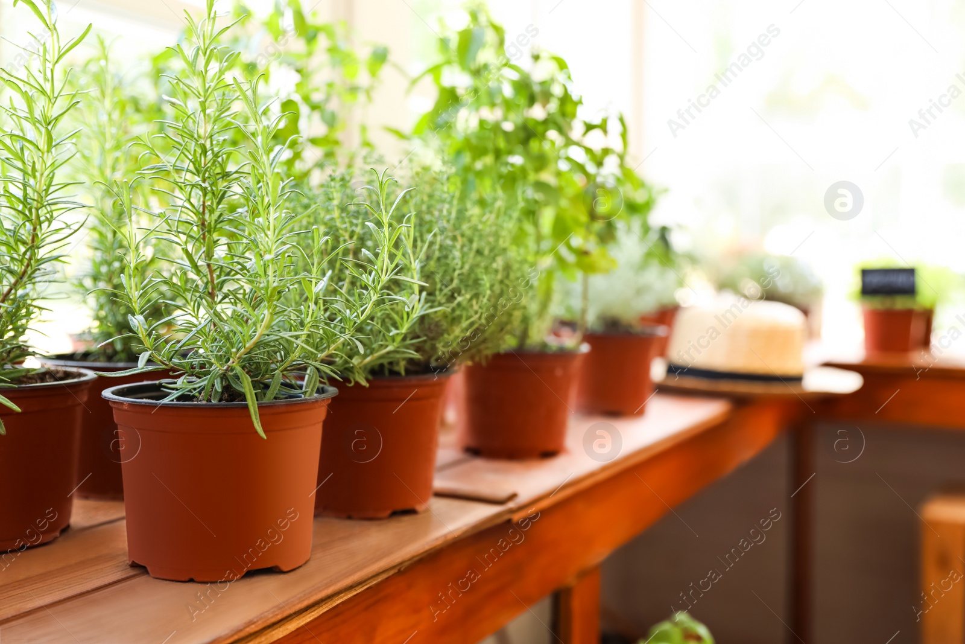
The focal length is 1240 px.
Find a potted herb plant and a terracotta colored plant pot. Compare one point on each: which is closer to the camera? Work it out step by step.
Potted herb plant: at (105, 258), depth ≈ 87.1 cm
Terracotta colored plant pot: at (216, 483), depth ≈ 68.9 cm
Depths: 68.9 < 87.1
Answer: terracotta colored plant pot
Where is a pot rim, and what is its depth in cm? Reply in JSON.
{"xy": [202, 405], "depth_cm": 68.1}
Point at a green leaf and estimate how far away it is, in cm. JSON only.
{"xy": [251, 400], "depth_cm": 67.0}
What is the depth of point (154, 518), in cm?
70.0
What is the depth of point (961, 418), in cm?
172.8
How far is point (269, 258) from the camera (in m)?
0.67
